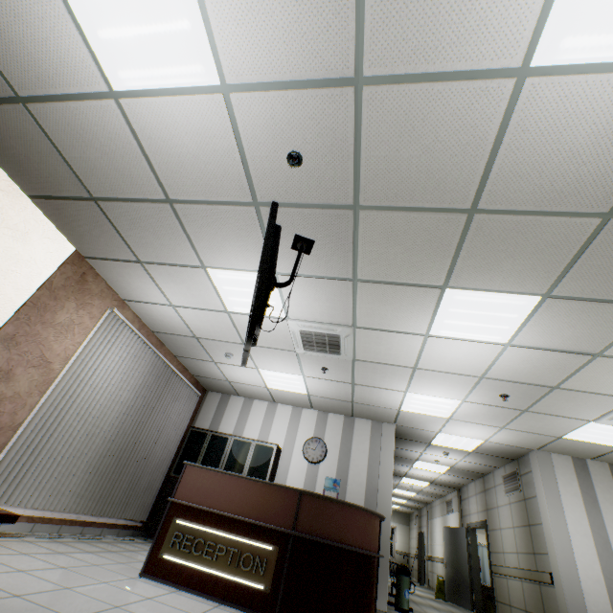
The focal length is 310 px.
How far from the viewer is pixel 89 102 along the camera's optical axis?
262 centimetres

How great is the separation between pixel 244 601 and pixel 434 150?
468 cm

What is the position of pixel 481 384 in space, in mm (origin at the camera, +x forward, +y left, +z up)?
(4977, -2838, -1267)

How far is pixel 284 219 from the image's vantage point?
10.4ft

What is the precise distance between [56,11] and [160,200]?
1.51m

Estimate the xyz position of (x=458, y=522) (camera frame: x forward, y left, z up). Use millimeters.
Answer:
(11109, -5503, -7829)

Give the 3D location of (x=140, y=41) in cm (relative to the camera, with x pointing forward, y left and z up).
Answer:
(218, 118, 189)

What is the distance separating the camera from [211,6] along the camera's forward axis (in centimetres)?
195

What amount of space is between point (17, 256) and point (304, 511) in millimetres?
4635

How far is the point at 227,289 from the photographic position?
4391 mm

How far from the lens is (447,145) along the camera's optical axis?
2287 mm

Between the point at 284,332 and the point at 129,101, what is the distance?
3450mm

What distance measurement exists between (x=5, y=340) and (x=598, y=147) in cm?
600

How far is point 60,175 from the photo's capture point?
3.35 m

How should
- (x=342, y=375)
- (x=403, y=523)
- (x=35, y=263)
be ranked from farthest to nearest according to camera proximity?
1. (x=403, y=523)
2. (x=342, y=375)
3. (x=35, y=263)

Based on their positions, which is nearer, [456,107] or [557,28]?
[557,28]

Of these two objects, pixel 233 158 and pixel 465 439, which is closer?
pixel 233 158

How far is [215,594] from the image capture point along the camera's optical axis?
3.29 m

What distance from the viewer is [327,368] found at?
18.7 feet

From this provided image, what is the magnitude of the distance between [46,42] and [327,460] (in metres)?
7.69

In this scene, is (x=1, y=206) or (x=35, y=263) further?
(x=35, y=263)

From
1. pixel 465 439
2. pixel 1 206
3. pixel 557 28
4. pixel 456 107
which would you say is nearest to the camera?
pixel 557 28

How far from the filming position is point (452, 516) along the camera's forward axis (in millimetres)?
11820
